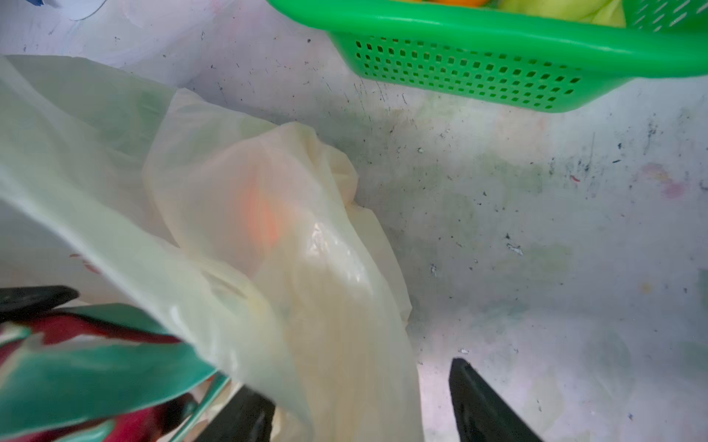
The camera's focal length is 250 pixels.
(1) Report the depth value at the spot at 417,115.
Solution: Estimated at 205 millimetres.
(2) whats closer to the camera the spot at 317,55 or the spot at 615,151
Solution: The spot at 615,151 is closest.
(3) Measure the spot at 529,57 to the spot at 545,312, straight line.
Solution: I'd say 151 millimetres.
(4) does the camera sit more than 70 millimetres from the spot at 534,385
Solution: yes
